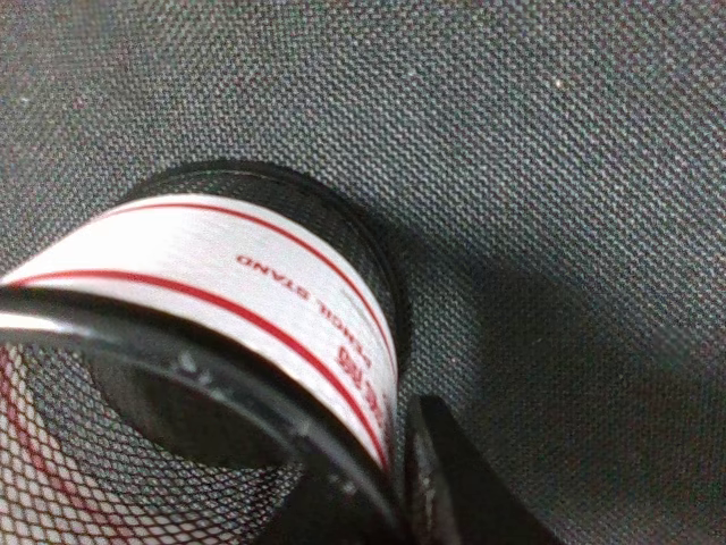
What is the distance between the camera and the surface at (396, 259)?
167mm
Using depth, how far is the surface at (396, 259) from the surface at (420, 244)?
7mm
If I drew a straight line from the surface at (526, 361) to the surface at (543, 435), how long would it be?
21mm
